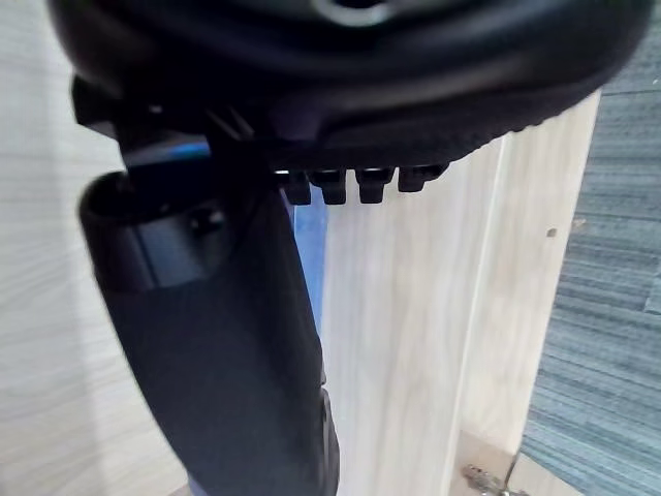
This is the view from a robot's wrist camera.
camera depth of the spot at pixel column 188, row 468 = 0.06 m
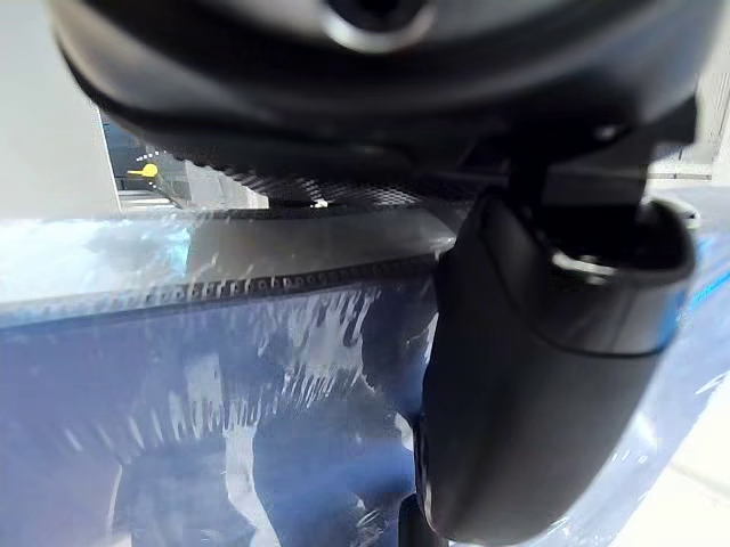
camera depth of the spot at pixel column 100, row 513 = 0.09 m
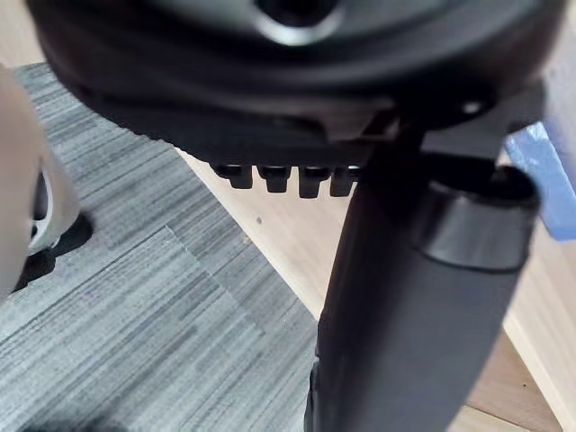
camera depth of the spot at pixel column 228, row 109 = 0.05 m
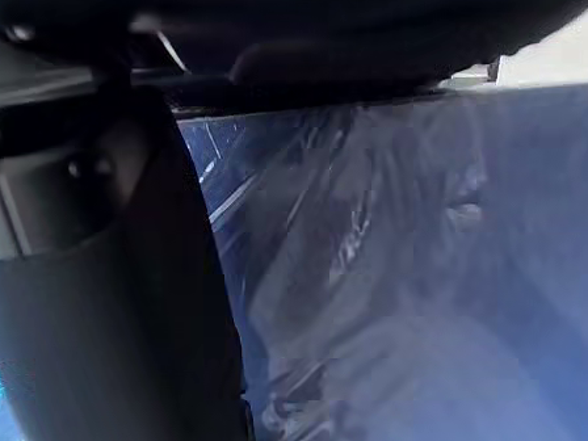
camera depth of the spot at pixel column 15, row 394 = 0.07 m
